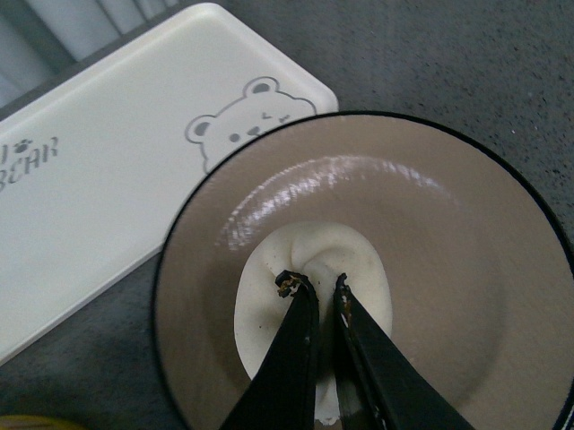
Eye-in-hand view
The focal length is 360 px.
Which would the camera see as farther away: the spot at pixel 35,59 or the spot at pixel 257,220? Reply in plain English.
Of the spot at pixel 35,59 and the spot at pixel 257,220, the more distant from the viewpoint is the spot at pixel 35,59.
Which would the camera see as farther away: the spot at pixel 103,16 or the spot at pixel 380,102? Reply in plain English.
Of the spot at pixel 103,16 and the spot at pixel 380,102, the more distant from the viewpoint is the spot at pixel 103,16.
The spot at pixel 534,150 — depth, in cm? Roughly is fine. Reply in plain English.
The distance from the camera to the spot at pixel 534,150 is 25 cm.
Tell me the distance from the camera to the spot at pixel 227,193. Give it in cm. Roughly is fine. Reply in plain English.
The spot at pixel 227,193 sits 23 cm from the camera.
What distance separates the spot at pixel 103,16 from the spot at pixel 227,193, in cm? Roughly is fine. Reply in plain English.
The vector from the spot at pixel 103,16 to the spot at pixel 227,193 has a length of 35 cm.
